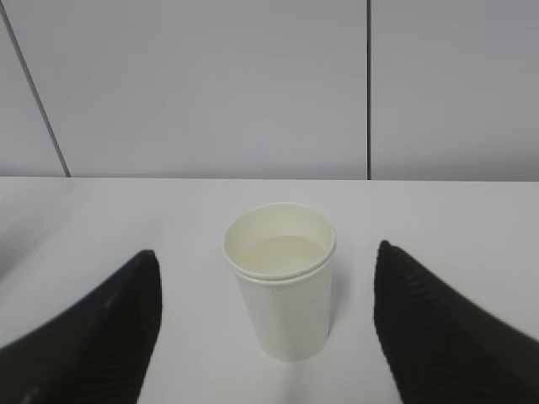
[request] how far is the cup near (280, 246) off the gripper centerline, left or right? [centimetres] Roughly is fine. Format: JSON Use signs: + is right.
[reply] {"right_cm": 1}
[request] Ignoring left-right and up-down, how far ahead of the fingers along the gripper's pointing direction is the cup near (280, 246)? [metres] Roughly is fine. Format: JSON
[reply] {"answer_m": 0.15}
